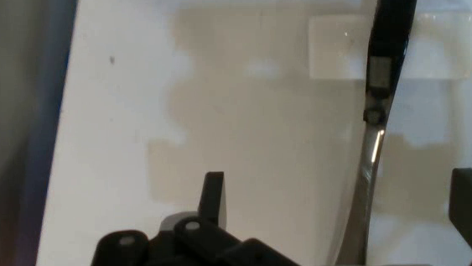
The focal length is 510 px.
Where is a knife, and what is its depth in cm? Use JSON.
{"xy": [390, 22], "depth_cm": 23.0}
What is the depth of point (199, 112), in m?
0.284
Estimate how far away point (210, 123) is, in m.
0.284
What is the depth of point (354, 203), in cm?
26.7
